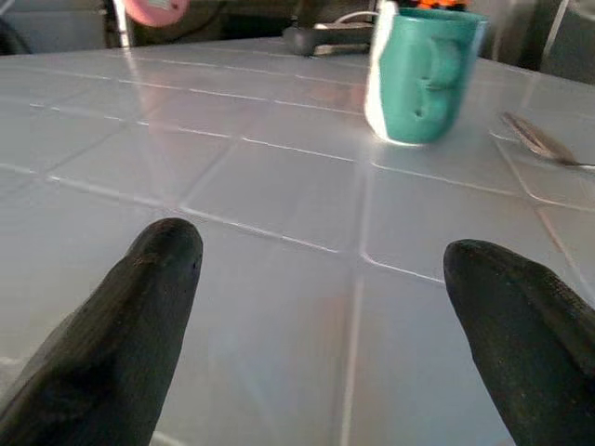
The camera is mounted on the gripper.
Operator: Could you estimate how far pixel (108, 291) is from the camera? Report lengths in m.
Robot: roughly 0.067 metres
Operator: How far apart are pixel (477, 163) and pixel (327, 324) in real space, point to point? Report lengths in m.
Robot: roughly 0.201 metres
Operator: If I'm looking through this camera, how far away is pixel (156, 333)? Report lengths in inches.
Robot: roughly 2.8 inches
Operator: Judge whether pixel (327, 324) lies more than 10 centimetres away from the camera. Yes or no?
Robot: yes
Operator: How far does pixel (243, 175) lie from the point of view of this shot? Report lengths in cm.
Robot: roughly 26.7 centimetres
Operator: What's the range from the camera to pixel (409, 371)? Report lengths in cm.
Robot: roughly 14.2 centimetres
